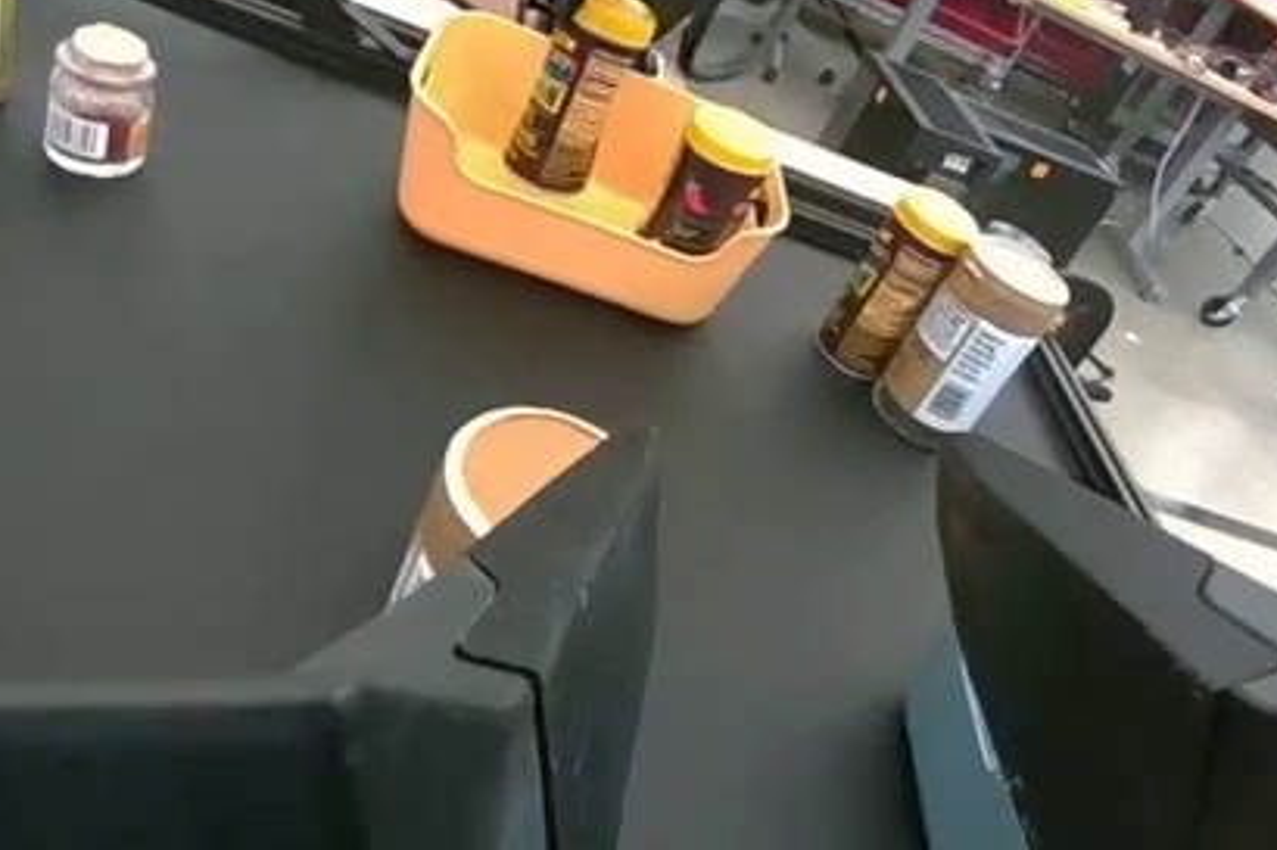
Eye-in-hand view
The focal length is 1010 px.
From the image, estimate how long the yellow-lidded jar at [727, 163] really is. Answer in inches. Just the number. 3.2
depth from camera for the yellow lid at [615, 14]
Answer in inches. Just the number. 19.7
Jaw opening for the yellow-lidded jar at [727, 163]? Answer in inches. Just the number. 1.8
